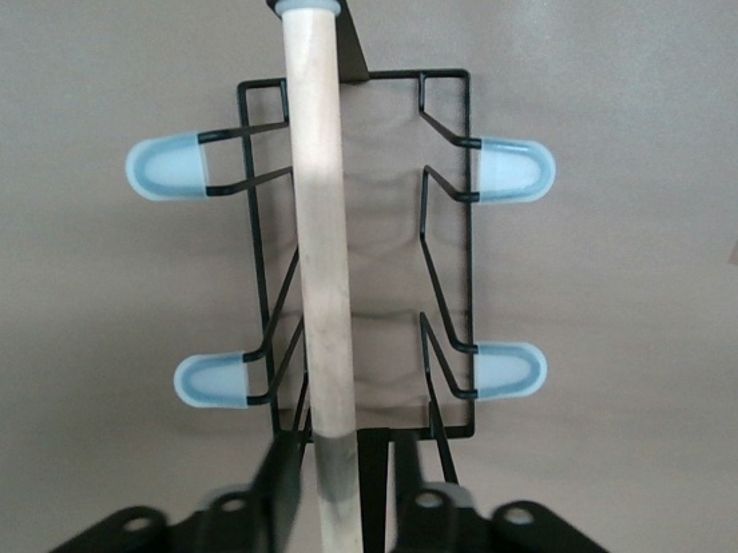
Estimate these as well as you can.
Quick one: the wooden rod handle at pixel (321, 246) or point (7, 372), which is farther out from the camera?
Point (7, 372)
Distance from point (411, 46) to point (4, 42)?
Roughly 237 mm
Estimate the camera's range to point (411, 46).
Roughly 289 mm
